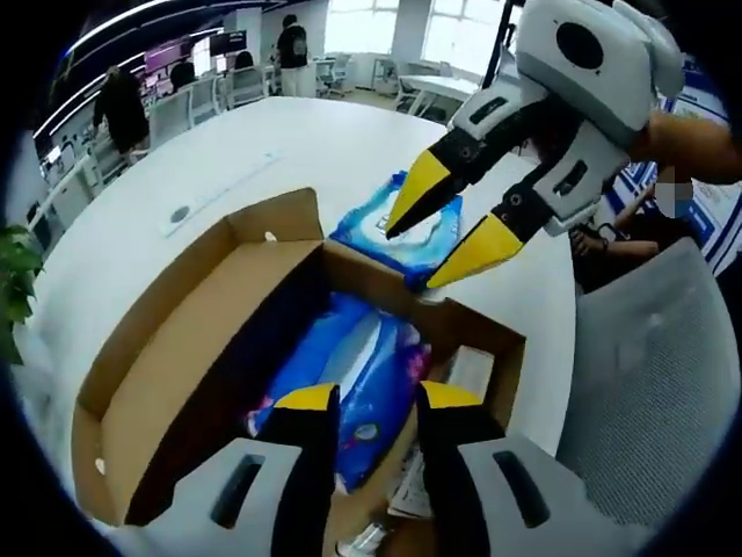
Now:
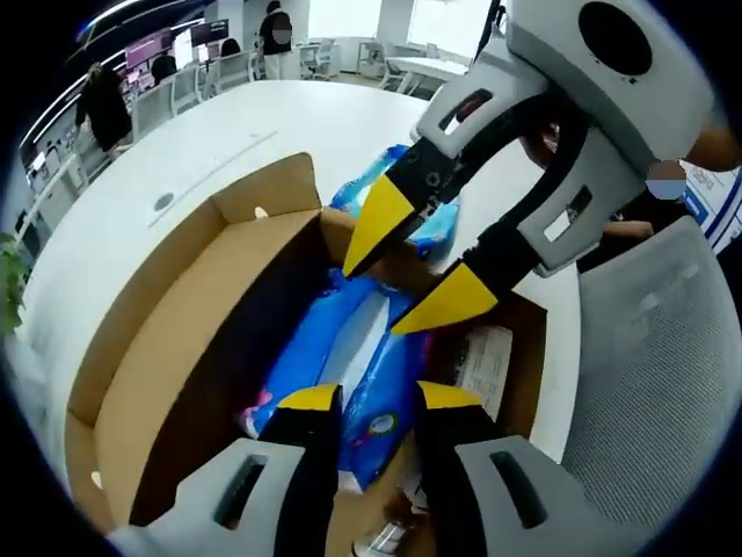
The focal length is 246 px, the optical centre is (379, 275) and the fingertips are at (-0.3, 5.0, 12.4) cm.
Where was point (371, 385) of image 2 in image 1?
[358, 396]
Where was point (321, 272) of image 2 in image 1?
[323, 295]
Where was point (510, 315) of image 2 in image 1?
[492, 339]
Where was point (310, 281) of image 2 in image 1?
[311, 303]
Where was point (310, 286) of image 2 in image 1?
[311, 307]
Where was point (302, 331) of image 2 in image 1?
[302, 347]
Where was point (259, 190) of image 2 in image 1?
[268, 217]
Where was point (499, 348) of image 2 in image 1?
[479, 370]
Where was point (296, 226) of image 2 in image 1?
[302, 252]
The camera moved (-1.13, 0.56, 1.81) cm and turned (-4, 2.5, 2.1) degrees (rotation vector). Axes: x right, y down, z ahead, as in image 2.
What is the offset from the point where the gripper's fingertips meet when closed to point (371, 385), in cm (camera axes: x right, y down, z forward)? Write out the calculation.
Match in image 1: (358, 396)
Lens distortion: small
Corrected for the turn = (358, 396) rotated by (4, -2.5, -2.1) degrees = (352, 377)
Shift in x = 352 - 371 = -19 px
Pixels from centre = 352 - 379 = -27 px
Depth = (focal length × move right - pixels from centre × move ahead) / shift = (246 × (-1.13) - (-27) × 1.81) / (-19) = (-277.98 - (-48.87)) / (-19) = -229.11 / (-19) = 12.1 cm
Right of the camera ≈ -0.4 cm
Down from the camera ≈ 5.8 cm
From the fingertips = (right, down, depth) - fingertips = (-0.4, 5.8, 12.1) - (-0.3, 5.0, 12.4) = (-0.1, 0.8, -0.3) cm
If I closed now, would that point be between the fingertips? yes
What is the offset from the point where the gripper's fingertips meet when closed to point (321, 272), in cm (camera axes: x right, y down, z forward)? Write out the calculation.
Match in image 1: (323, 295)
Lens distortion: small
Corrected for the turn = (323, 295) rotated by (4, -2.5, -2.1) degrees = (312, 280)
Shift in x = 312 - 321 = -9 px, too small to triangulate
Depth by eye ≈ 16.2 cm
Right of the camera = (x - centre x) × depth / focal length = (321 - 379) × 16.2 / 246 = -3.8 cm
Down from the camera = (y - centre y) × depth / focal length = (272 - 275) × 16.2 / 246 = -0.2 cm
From the fingertips = (right, down, depth) - fingertips = (-3.8, -0.2, 16.2) - (-0.3, 5.0, 12.4) = (-3.5, -5.2, 3.8) cm
If I closed now, would that point be between the fingertips? no
